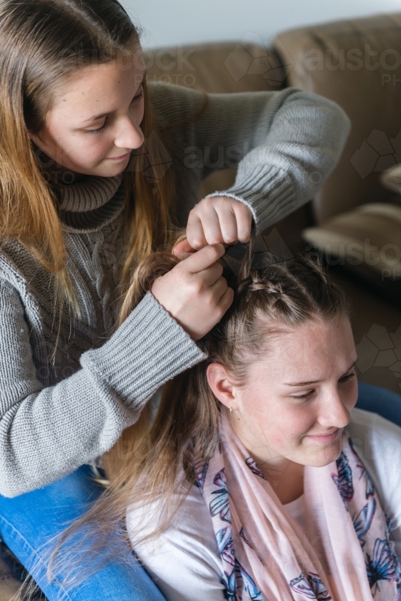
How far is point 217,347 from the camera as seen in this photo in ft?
2.43

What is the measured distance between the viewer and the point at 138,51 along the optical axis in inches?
26.3

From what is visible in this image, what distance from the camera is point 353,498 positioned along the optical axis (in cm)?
77

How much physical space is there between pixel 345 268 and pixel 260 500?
0.66 meters

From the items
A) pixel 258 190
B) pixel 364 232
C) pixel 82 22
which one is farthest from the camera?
pixel 364 232

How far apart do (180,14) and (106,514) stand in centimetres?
106

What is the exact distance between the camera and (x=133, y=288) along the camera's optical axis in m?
0.71

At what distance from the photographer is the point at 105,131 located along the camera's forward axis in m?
0.65

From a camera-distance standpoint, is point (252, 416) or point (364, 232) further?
point (364, 232)

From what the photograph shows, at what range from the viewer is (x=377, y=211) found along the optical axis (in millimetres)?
1366

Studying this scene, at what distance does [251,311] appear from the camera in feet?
2.29

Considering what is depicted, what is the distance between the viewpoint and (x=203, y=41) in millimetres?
1350

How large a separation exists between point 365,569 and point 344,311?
0.33m

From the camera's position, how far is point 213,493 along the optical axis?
732mm

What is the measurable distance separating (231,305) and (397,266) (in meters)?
0.66

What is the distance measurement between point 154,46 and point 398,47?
623 millimetres

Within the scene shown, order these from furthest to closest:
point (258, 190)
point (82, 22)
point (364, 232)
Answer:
point (364, 232), point (258, 190), point (82, 22)

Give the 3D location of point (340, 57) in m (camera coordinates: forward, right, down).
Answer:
(1.36, 0.33, -0.57)

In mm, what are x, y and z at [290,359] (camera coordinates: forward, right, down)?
(670, 104, 69)

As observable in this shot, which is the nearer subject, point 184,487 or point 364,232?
point 184,487

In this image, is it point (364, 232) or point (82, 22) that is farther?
point (364, 232)

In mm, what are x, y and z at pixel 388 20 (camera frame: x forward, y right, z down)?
(1457, 473, -706)

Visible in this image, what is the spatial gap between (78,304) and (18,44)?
32 centimetres
